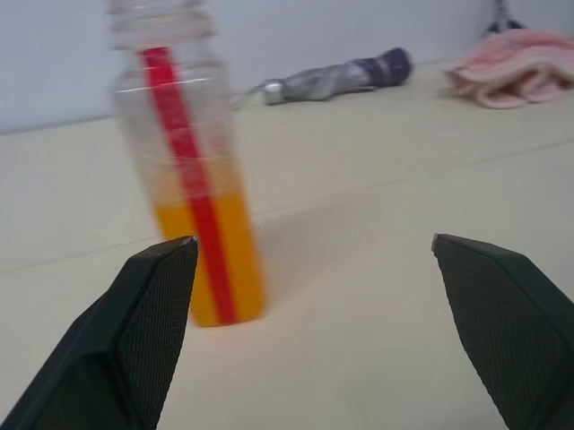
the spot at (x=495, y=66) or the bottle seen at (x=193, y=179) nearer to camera The bottle seen at (x=193, y=179)
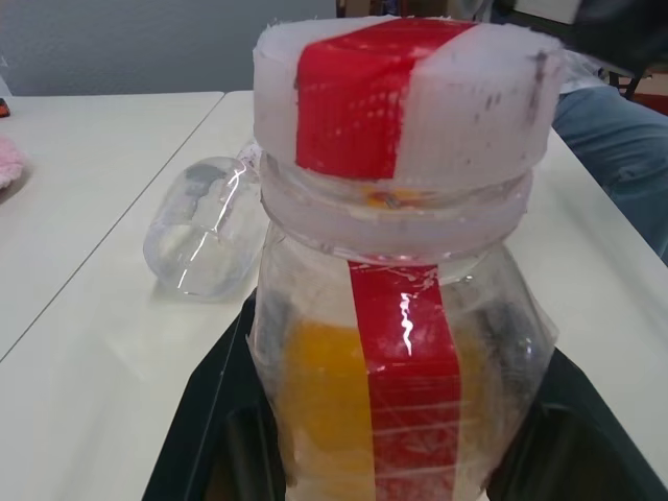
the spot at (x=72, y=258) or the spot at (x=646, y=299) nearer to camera The spot at (x=646, y=299)
